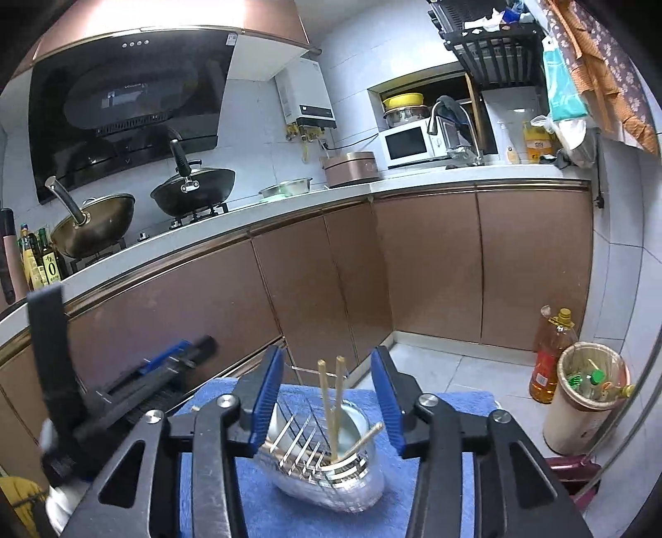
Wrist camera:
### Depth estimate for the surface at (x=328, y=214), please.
Around 84.3 centimeters.

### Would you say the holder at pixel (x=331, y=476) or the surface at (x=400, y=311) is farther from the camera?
The surface at (x=400, y=311), it's more distant.

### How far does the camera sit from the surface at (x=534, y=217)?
It's 60.4 centimeters away.

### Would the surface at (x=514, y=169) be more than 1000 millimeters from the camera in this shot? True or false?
False

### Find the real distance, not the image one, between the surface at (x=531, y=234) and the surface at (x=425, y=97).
About 117.7 centimeters, straight-line.

